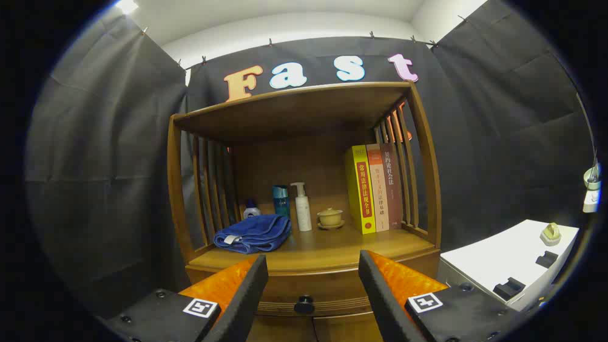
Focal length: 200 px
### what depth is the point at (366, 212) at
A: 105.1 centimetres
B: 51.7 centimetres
B: 51.7 centimetres

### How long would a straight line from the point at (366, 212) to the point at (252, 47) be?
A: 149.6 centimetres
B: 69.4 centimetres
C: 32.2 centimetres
A: 149.6 centimetres

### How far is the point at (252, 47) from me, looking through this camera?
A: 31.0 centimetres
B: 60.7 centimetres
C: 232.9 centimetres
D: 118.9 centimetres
D: 118.9 centimetres

